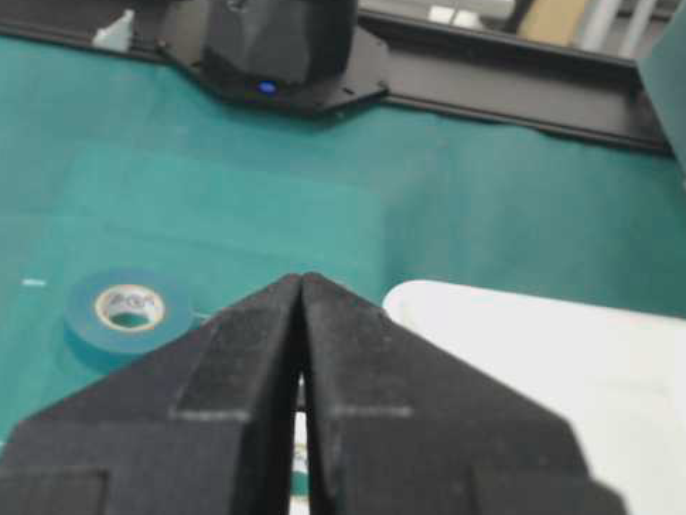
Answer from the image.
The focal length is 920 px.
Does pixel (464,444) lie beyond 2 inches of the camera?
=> Yes
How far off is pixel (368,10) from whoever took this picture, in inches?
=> Roughly 35.9 inches
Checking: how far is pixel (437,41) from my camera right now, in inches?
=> Roughly 35.9 inches
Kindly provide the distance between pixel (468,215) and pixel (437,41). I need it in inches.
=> Roughly 11.3 inches
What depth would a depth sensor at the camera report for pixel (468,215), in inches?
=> Roughly 27.2 inches
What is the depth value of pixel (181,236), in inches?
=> Roughly 23.9 inches
